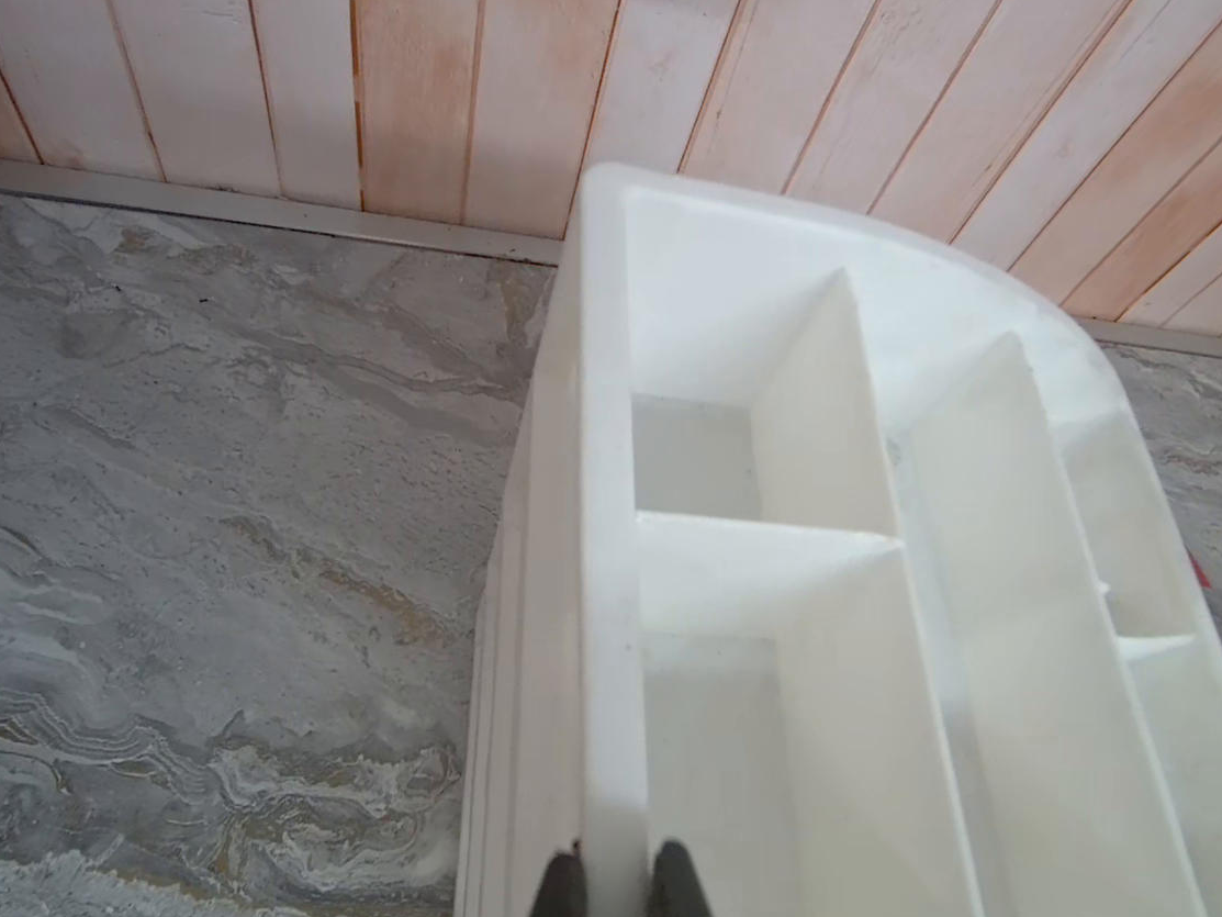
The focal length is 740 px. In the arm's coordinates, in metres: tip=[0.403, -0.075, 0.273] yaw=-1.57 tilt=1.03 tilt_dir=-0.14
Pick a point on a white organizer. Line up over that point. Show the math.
White organizer: pixel (852, 653)
Where the gripper would land: (619, 879)
Error right in the image: about 0.062 m
Error up in the image: about 0.043 m
Image right, in the arm's axes = (cos(yaw), sin(yaw)) = (cos(-1.57), sin(-1.57)) = (0.001, -1.000)
Image up, in the arm's axes = (-sin(yaw), cos(yaw)) = (1.000, 0.001)
Move = error right * image right + error up * image up = 0.062 * (0.001, -1.000) + 0.043 * (1.000, 0.001) = (0.043, -0.062) m
Target = tip + move = (0.403, -0.075) + (0.043, -0.062) = (0.446, -0.137) m
Distance to move = sqrt(0.043^2 + (-0.062)^2) = 0.075 m
Lined up before moving (within 0.02 m)? 0.075 >= 0.02, so no
